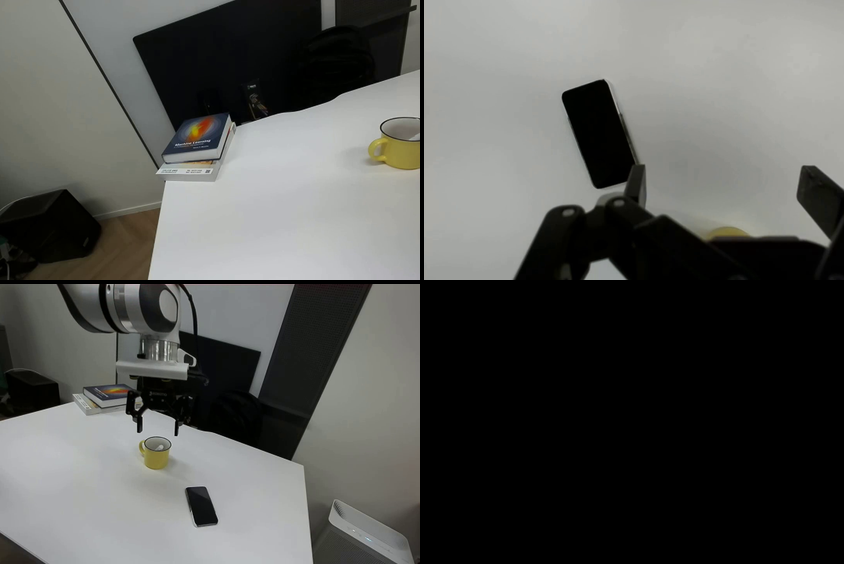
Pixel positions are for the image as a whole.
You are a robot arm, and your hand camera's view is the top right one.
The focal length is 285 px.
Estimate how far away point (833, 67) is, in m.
0.36
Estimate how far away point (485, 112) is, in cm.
42.5
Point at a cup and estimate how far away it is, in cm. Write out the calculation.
Position in the image: (727, 232)
Edges: (707, 233), (744, 231)
Apparent span = sqrt((744 - 707)**2 + (233 - 231)**2) = 37 px
Real span ~ 5.3 cm
Distance from the camera = focal length * real span / apparent span = 285 * 5.3 / 37 = 40.8 cm
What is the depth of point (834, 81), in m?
0.36
